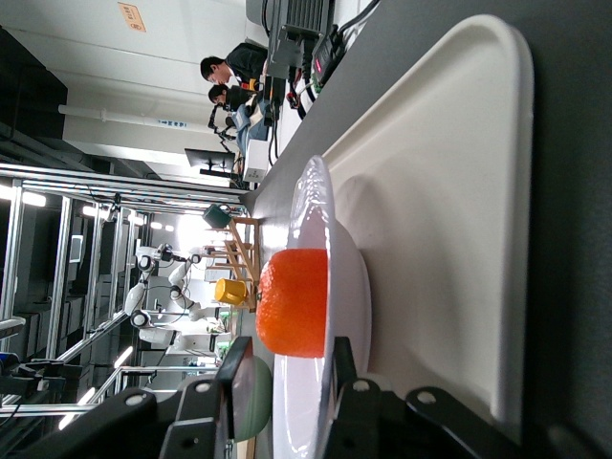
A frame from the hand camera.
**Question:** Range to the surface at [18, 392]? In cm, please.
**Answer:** ~67.0 cm.

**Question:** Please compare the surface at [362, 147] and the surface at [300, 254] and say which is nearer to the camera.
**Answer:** The surface at [300, 254].

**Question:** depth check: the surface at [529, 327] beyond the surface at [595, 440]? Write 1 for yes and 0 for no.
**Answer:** 1

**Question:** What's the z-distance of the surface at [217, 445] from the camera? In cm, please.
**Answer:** ~9.1 cm.

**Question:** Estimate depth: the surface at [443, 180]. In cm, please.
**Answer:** ~15.4 cm.

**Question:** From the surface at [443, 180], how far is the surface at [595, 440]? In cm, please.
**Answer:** ~9.8 cm.

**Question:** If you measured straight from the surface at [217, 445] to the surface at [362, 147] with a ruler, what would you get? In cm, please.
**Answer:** ~20.6 cm.

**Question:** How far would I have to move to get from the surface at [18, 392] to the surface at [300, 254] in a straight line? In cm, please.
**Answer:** ~74.7 cm.

